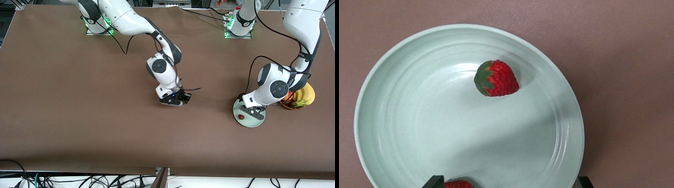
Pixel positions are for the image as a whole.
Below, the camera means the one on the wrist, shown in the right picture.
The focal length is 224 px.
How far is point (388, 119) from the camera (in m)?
0.20
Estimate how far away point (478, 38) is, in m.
0.18
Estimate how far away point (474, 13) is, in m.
0.20
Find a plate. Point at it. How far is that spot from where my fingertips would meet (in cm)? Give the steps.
Where the fingertips would meet: pixel (511, 180), depth ≈ 16.4 cm
Plate: pixel (396, 129), depth ≈ 20.8 cm
Ahead = object depth - fingertip depth = 20.8 - 16.4 = 4.4 cm
Right of the fingertips ≈ -11.1 cm
Down from the fingertips ≈ -3.1 cm
Straight-line distance = √(ahead² + right² + down²) = √(4.4² + (-11.1)² + (-3.1)²) = 12.3 cm
